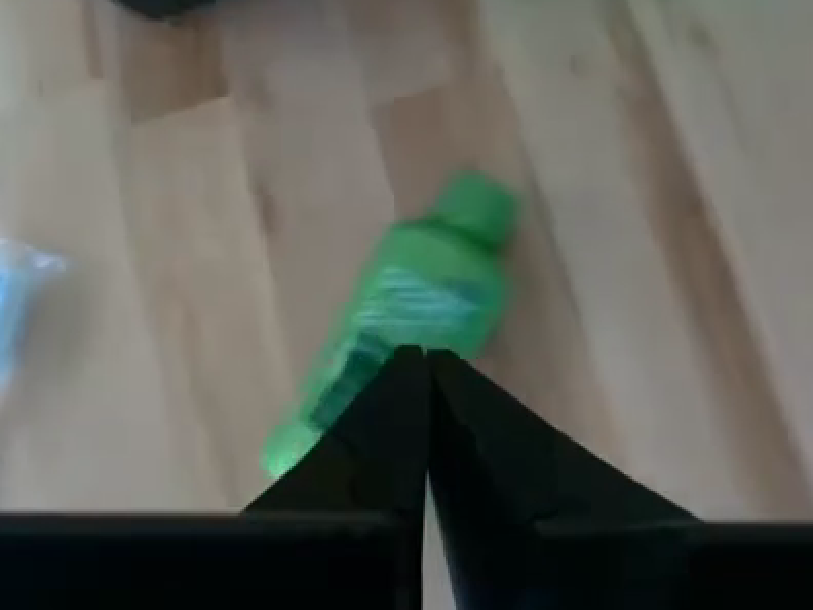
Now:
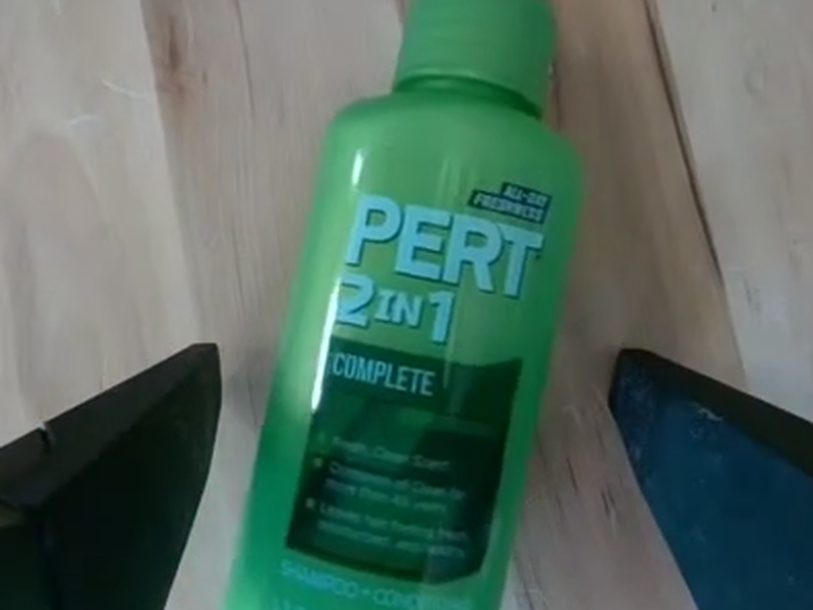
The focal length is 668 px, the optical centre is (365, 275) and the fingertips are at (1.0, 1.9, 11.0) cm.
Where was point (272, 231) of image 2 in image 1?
[327, 305]
